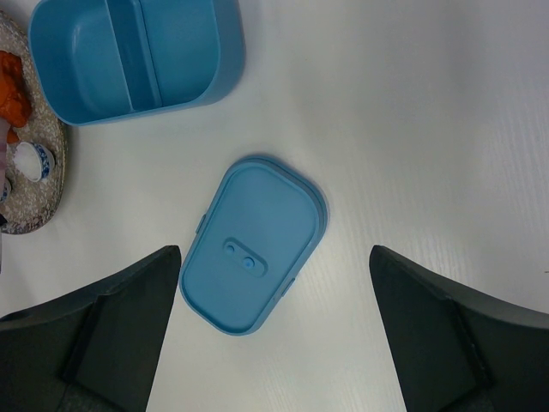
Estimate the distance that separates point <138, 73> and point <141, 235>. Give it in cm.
16.7 centimetres.
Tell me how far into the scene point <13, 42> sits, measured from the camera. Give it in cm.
33.6 centimetres.
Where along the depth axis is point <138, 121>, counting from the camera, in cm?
32.2 centimetres.
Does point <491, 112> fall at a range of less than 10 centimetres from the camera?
Nope.
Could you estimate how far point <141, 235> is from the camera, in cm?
36.3 centimetres.
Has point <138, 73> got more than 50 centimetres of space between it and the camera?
Nope.
